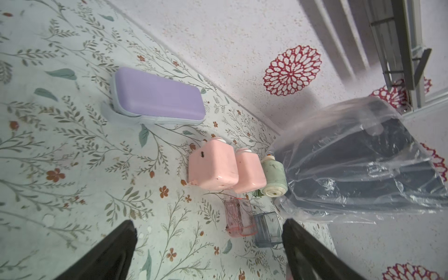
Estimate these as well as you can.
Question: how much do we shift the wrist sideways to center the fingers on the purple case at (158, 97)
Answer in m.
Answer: 0.086 m to the left

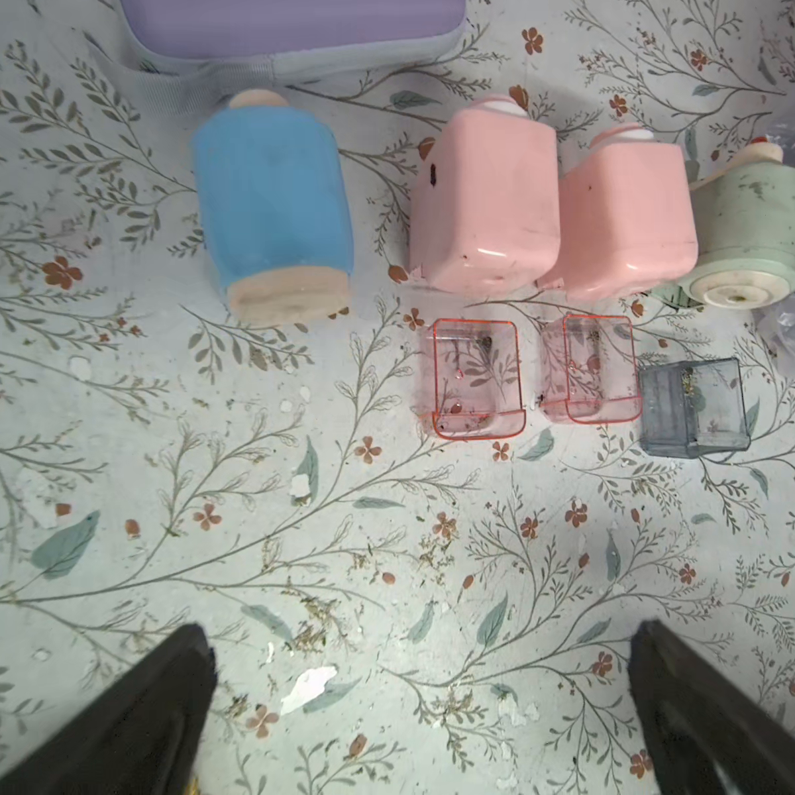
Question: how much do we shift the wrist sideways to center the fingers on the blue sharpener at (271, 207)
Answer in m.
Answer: 0.057 m to the left

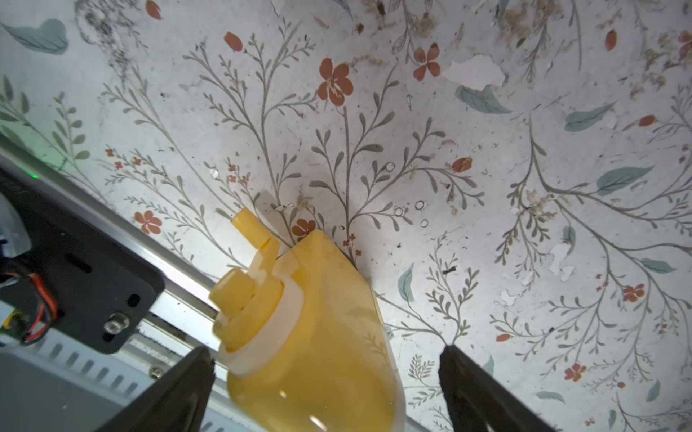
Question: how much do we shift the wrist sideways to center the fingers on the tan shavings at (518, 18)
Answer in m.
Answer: 0.092 m to the right

